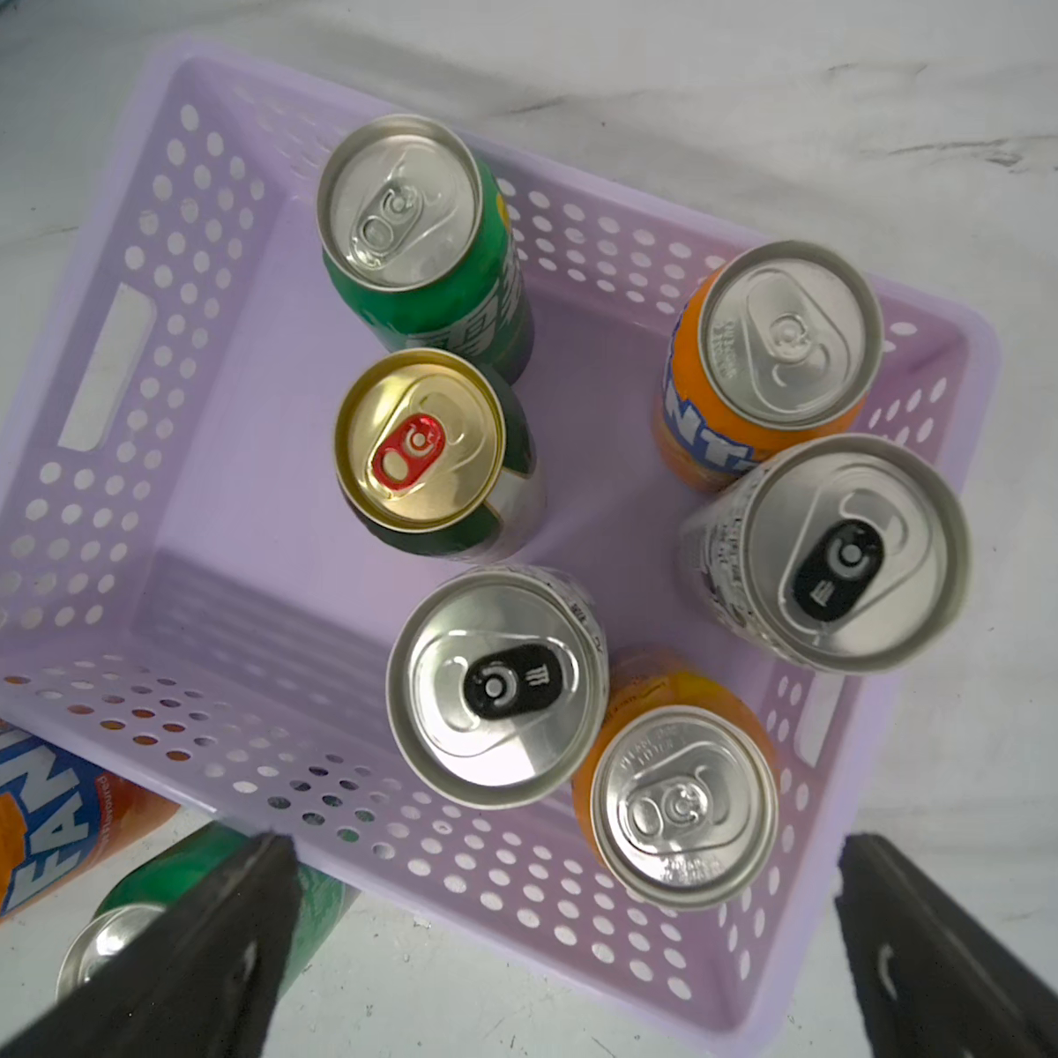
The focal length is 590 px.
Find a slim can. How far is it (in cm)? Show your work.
Location: (416, 229)
Endpoints: (330, 277), (511, 235)
Apparent size = √((511 − 330)² + (277 − 235)²) = 186 px
True size ≈ 6.1 cm
Distance from the camera = focal length × true size / apparent size = 590 × 6.1 / 186 = 19.3 cm
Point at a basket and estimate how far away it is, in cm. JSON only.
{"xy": [169, 611], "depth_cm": 30.4}
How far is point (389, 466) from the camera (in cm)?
18.7
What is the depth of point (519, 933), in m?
0.21
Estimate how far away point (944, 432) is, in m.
0.21
